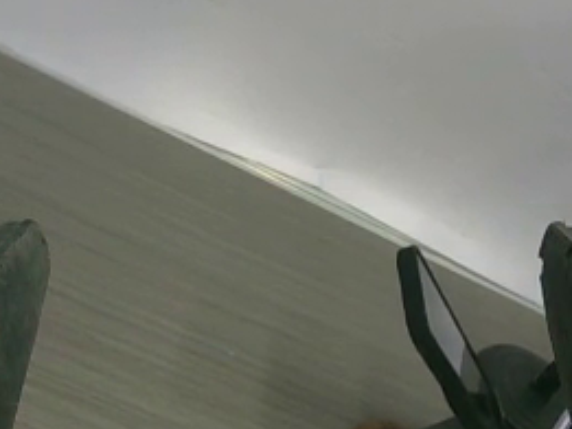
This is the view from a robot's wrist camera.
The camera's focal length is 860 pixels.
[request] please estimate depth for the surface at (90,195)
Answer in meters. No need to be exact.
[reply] 0.66 meters
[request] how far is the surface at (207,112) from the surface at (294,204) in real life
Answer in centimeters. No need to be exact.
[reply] 12 centimeters
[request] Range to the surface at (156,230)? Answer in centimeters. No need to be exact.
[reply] 66 centimeters
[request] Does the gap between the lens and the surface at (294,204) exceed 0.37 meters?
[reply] yes
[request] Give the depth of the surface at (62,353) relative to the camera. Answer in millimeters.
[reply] 535 millimeters
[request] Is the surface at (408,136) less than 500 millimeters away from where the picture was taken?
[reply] no
